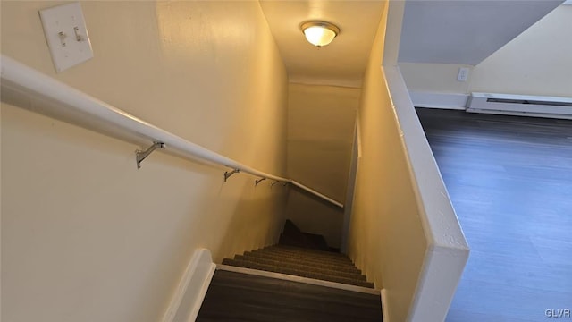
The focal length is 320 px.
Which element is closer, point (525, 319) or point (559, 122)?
point (525, 319)

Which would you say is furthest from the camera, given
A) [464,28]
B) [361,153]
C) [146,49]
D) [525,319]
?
[361,153]

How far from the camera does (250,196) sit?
2.59m

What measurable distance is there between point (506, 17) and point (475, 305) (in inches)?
79.0

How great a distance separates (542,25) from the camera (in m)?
3.23

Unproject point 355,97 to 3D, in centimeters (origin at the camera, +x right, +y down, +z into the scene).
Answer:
(93, -86, 436)

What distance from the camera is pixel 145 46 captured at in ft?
3.07

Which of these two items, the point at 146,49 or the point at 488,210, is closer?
the point at 146,49

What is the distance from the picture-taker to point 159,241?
1129 mm

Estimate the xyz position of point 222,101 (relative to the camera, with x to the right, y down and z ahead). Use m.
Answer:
(-0.33, -0.31, 1.69)

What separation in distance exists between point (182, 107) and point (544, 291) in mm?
1902

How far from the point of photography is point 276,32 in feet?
9.36

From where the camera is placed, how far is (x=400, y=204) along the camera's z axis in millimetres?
1273

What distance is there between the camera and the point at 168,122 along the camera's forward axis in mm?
1108

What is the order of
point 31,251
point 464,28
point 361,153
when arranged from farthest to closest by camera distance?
point 361,153 > point 464,28 > point 31,251

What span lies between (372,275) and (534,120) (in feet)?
9.13

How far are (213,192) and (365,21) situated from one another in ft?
5.69

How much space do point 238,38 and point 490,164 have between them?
2214 millimetres

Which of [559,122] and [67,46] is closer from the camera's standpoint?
[67,46]

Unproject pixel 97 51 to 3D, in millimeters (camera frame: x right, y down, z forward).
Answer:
(-431, -251, 744)

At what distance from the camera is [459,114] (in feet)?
11.5

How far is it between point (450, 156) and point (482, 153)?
1.02 ft

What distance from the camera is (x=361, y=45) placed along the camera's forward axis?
2949 mm
